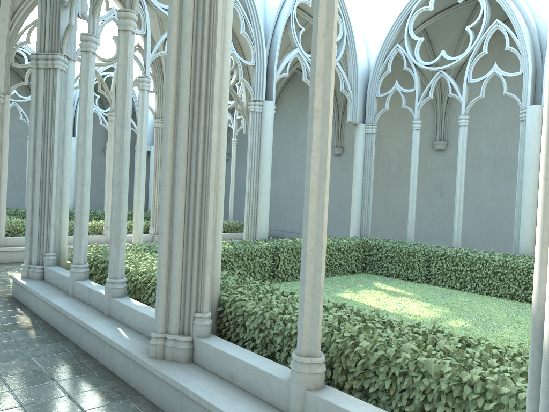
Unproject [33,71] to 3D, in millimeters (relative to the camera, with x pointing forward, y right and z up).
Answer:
(7798, -3953, 2203)

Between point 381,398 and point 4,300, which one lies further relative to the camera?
point 4,300

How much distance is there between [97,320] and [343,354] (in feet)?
10.7

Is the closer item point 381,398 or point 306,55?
point 381,398

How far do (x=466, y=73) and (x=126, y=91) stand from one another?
28.3ft

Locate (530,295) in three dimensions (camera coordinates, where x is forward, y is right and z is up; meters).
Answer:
(9.15, 4.93, -1.72)

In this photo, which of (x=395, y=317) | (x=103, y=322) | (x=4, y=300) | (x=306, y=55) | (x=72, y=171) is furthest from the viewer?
(x=72, y=171)

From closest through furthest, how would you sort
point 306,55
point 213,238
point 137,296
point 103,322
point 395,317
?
point 395,317, point 213,238, point 103,322, point 137,296, point 306,55

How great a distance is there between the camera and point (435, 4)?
42.7 ft

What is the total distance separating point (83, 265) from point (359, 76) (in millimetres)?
9553

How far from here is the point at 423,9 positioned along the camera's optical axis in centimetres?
1226

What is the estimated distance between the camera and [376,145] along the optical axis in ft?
60.3

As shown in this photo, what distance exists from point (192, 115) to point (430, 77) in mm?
13761

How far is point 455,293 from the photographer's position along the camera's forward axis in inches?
391

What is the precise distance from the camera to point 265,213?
10833mm

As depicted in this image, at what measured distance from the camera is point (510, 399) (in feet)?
8.58

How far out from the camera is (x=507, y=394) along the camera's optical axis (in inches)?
107

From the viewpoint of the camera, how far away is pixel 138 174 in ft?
29.8

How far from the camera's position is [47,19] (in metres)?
7.80

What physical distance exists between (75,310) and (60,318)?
0.45 meters

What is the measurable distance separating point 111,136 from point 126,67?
8.12 meters

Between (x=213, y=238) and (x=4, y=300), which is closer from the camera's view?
(x=213, y=238)

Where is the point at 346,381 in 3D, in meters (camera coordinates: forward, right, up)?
(3.53, 0.53, -1.30)
